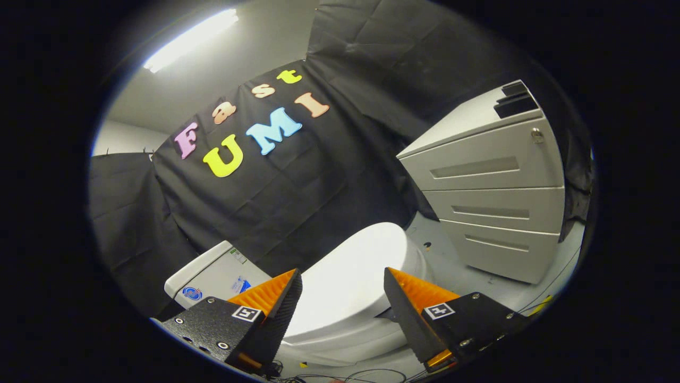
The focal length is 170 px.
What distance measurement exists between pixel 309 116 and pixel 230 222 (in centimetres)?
108.5

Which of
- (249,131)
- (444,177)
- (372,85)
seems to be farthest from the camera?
(249,131)

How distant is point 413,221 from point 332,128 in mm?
983

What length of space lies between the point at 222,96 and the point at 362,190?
5.771 ft

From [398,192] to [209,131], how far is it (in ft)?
5.617

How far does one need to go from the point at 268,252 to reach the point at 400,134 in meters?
1.257

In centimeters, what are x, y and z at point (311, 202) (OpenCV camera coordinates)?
(-22.9, 3.2, 110.8)

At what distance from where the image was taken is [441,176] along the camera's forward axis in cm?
35.7

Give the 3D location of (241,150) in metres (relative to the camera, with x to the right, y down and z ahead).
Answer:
(-0.787, -0.414, 1.089)

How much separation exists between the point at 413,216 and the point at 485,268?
32.87 inches

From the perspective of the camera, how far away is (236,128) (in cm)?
110.0

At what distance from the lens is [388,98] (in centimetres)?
93.0

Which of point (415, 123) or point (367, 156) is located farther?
point (367, 156)

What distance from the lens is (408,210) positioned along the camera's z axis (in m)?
1.271

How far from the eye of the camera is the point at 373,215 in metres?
1.185

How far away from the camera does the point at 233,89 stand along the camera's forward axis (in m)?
1.136

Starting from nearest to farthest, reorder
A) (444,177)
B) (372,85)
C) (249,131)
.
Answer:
(444,177) → (372,85) → (249,131)

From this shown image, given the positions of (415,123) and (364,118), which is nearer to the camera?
(415,123)

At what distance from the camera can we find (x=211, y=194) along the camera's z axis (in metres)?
0.989

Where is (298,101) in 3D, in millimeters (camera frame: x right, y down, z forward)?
(-402, -924, 1203)

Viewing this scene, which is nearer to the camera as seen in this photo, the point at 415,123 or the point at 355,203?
the point at 415,123

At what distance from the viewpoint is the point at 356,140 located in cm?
124.1

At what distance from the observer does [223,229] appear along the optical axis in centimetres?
97.8
